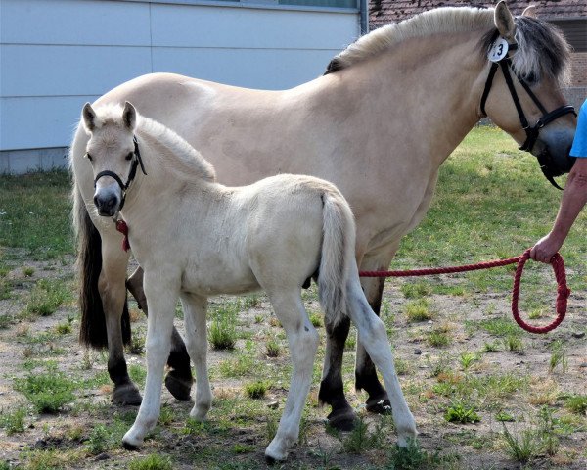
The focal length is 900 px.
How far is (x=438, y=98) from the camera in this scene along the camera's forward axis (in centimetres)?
493

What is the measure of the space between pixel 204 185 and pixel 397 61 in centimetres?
139

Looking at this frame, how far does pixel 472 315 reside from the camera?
275 inches

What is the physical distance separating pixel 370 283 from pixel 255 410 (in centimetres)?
99

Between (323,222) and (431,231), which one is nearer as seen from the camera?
(323,222)

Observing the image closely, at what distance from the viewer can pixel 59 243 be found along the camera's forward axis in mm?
9453

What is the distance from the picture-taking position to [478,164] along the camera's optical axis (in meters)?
16.7

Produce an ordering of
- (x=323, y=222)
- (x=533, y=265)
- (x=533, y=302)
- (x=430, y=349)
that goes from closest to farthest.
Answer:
1. (x=323, y=222)
2. (x=430, y=349)
3. (x=533, y=302)
4. (x=533, y=265)

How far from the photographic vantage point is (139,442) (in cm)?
425

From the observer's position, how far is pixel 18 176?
14.1 metres

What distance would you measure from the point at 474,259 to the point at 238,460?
17.1 ft

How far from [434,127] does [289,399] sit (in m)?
1.79

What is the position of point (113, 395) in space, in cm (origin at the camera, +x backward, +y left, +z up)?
(-512, 102, -91)

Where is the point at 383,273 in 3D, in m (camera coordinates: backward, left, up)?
(-4.85, -0.49, -0.21)

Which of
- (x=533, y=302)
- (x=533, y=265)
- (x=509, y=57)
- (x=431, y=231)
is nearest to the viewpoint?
(x=509, y=57)

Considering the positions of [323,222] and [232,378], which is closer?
[323,222]

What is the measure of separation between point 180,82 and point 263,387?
2038 millimetres

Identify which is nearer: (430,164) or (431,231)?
(430,164)

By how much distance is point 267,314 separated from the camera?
706 centimetres

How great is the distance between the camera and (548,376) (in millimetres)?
5418

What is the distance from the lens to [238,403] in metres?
5.01

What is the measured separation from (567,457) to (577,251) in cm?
557

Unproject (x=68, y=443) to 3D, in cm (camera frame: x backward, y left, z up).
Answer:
(-443, 111, -102)
